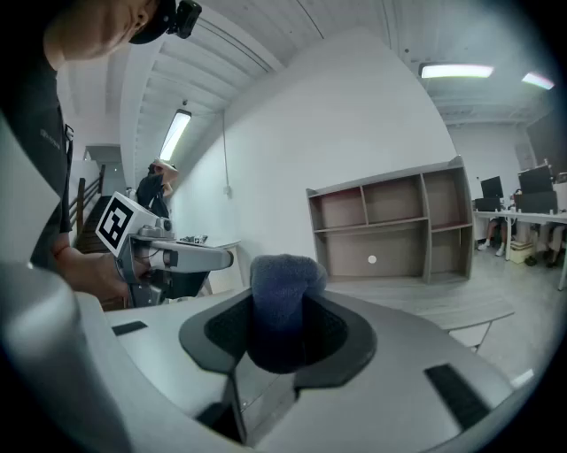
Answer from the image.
Estimate the distance from the camera to pixel column 393, row 276. Round it.
0.65 metres
depth of pixel column 350, row 111
Round it.
0.70 metres
1.1 metres — is pixel column 400, row 211 closer than that to the camera?
yes
